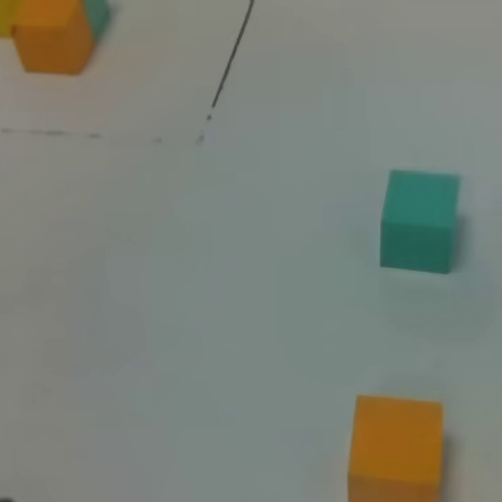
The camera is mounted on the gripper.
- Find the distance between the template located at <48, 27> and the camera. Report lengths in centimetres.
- about 55.6 centimetres
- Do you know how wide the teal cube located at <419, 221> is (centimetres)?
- about 4.1 centimetres
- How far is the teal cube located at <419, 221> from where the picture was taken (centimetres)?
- about 44.1 centimetres
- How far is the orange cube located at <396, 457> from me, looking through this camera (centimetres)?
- about 35.6 centimetres
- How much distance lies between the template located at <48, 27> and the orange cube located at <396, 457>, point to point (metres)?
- about 0.392 metres
